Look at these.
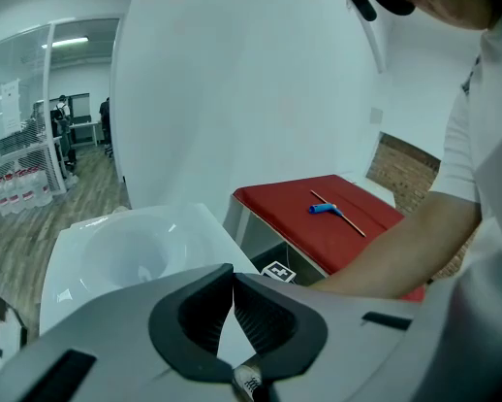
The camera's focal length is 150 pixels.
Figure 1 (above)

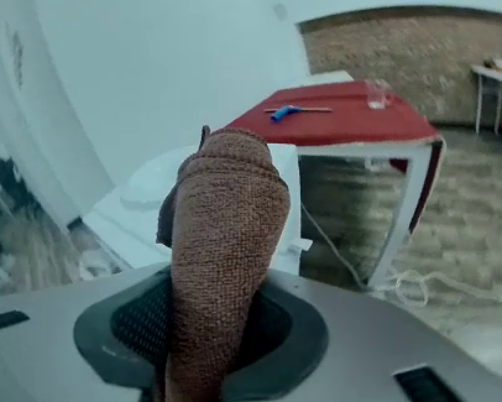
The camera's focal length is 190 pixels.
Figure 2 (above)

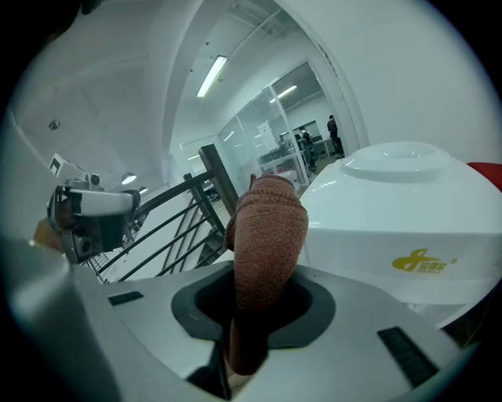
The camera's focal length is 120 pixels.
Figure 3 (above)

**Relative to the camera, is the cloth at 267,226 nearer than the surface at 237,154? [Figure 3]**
yep

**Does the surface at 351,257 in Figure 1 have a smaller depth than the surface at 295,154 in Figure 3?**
yep

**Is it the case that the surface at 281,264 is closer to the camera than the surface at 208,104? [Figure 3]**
yep

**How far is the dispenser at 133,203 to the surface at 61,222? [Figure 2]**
237.0 centimetres

